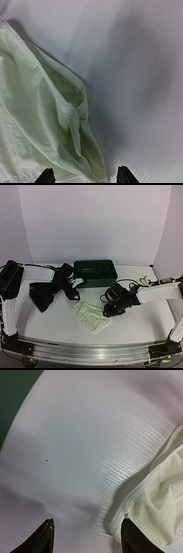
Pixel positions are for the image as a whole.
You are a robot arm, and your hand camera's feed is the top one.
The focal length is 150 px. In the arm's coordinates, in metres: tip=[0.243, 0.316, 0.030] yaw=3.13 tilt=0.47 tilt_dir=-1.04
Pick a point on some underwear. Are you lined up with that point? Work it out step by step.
Underwear: pixel (26, 113)
Going straight down, the gripper lands at: (94, 157)
Gap right in the picture ≈ -0.062 m
Gap up in the picture ≈ 0.039 m
Picture right, in the arm's axes = (cos(yaw), sin(yaw)) = (cos(3.13), sin(3.13)) = (-1.000, 0.012)
Picture up, in the arm's axes = (-sin(yaw), cos(yaw)) = (-0.012, -1.000)
Move = gap right · picture right + gap up · picture up = -0.062 · (-1.000, 0.012) + 0.039 · (-0.012, -1.000) = (0.062, -0.040) m
New position = tip + move = (0.243, 0.316) + (0.062, -0.040) = (0.305, 0.276) m
Length of the move = √(0.062² + (-0.040)²) = 0.074 m
Lined up (within 0.02 m)? 0.074 ≥ 0.02, so no
